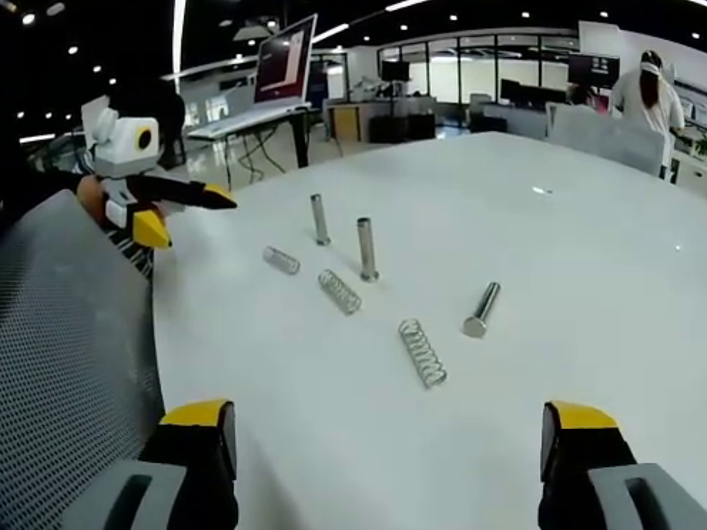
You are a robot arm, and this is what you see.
What distance separates pixel (473, 101) from the camera, in inches? Reply in plain English. Pixel (473, 101) is at a depth of 168.7 inches.
How far is pixel (357, 443) located from pixel (513, 298), in inches? Reply in plain English. From pixel (357, 443) to pixel (513, 298) it is 6.9 inches.
Tell me which of pixel (348, 121) and pixel (357, 443) sits nearer to the lens. Reply in plain English. Of pixel (348, 121) and pixel (357, 443), the camera is closer to pixel (357, 443).
Between pixel (513, 298) and pixel (302, 405), which is further from where the shot was taken? Reply in plain English. Comparing how far pixel (302, 405) and pixel (513, 298) are from the camera, the farther is pixel (513, 298).
Depth-wise, pixel (167, 475) or pixel (492, 245): which comes first? Reply in plain English. Between pixel (167, 475) and pixel (492, 245), the one more in the foreground is pixel (167, 475).
